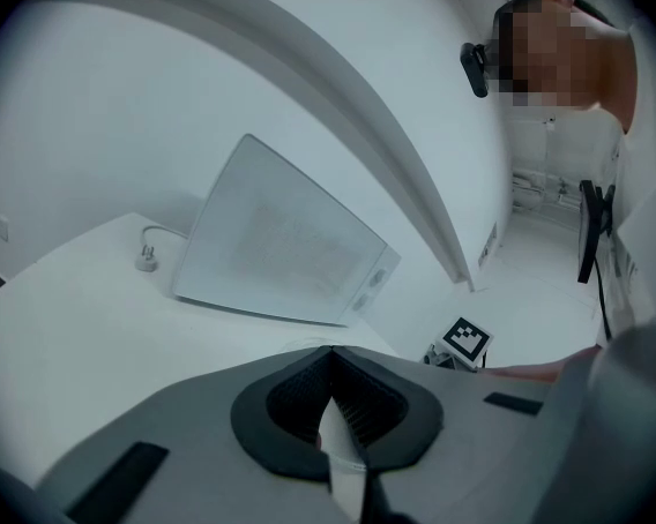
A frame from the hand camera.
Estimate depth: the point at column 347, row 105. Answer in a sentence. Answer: The distance between the lens and the point at column 347, row 105 is 22.7 in.
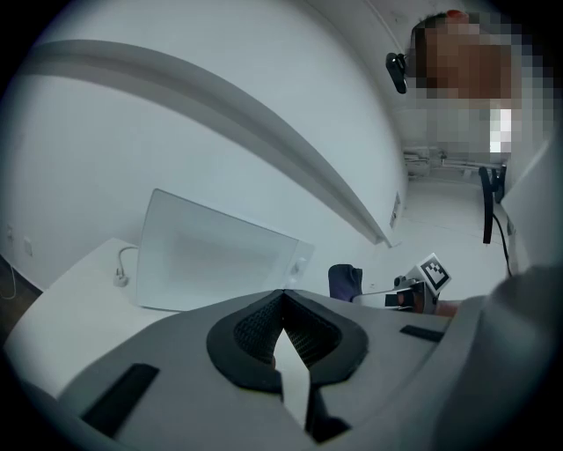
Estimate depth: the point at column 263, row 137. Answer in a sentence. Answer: The distance between the lens and the point at column 263, row 137 is 25.5 in.
